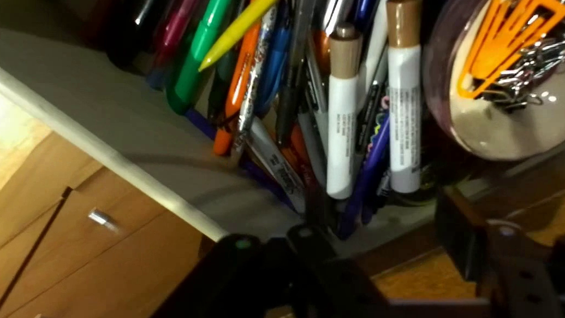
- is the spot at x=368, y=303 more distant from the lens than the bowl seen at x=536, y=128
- no
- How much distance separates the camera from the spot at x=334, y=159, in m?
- 0.249 m
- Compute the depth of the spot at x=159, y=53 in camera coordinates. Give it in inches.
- 8.8 in
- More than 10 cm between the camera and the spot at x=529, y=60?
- yes
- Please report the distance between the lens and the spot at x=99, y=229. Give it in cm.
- 41.9 cm
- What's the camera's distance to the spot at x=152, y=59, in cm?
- 23.4 cm
